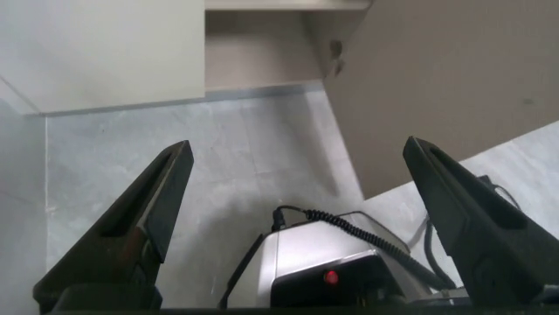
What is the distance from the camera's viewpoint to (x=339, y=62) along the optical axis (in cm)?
83.4

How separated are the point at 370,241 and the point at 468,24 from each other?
18.05 inches

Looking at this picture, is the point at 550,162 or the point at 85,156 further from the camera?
the point at 550,162

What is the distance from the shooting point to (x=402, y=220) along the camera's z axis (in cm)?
96.4

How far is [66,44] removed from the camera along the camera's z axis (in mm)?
533

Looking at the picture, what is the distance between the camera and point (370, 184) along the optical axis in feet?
2.756

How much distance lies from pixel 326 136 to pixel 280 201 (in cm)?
29.7

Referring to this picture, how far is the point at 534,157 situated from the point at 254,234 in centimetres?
127.1

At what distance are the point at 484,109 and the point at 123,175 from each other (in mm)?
856

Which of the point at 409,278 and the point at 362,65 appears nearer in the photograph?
the point at 409,278

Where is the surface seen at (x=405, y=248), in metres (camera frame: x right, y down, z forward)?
(0.311, 0.207, 0.674)

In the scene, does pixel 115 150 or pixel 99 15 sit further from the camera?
pixel 115 150

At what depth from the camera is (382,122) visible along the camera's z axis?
0.737 metres

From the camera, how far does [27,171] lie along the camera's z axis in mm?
670

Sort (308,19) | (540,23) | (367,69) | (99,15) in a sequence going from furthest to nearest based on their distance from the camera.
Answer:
(308,19) → (367,69) → (99,15) → (540,23)

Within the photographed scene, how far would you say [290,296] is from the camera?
0.569 m

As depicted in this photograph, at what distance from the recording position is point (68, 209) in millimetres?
728

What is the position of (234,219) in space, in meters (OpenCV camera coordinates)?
(-0.118, 0.168, 0.828)

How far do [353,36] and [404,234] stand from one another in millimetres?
648

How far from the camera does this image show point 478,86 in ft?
1.633

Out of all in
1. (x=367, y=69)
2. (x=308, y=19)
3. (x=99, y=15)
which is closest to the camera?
(x=99, y=15)

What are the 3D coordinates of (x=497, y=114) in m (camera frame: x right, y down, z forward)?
(0.381, -0.080, 0.481)

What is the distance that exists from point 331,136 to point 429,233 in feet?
1.525
